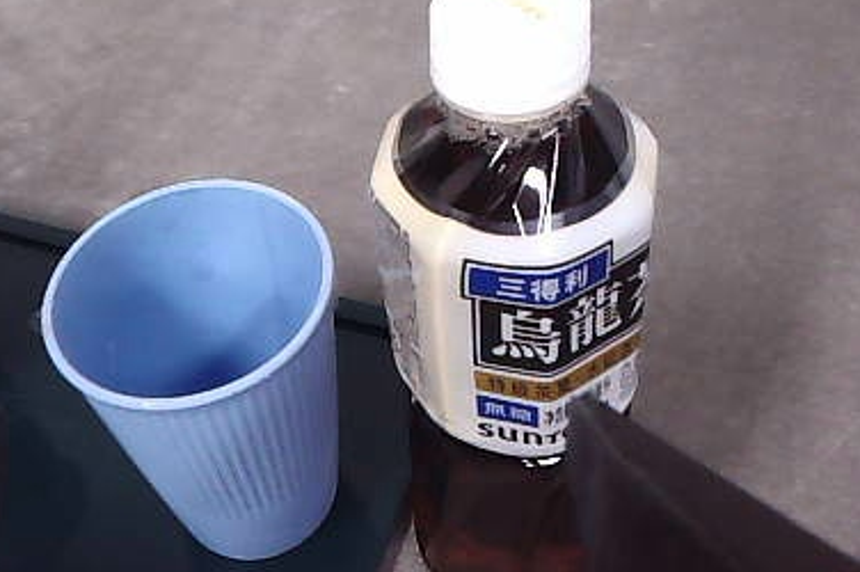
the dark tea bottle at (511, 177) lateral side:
right
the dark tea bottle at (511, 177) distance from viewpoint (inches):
8.0
